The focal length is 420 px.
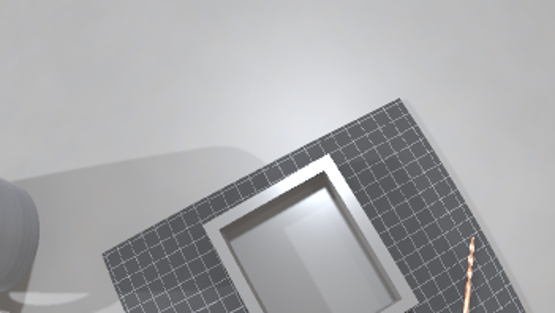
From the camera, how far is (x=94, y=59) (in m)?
0.307

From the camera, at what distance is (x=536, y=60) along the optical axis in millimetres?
270

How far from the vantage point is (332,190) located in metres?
0.243

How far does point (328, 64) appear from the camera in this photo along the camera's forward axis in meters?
0.283

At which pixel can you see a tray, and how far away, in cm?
[309,266], 23.4 cm

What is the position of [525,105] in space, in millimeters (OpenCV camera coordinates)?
(172, -39, 259)

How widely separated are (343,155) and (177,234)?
4.43 inches

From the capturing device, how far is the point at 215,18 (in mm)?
306

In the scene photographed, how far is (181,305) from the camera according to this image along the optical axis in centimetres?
23.6

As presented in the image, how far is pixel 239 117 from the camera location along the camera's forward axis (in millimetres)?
276

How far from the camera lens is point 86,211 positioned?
266 millimetres

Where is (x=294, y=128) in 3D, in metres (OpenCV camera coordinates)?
(0.011, -0.018, 0.269)
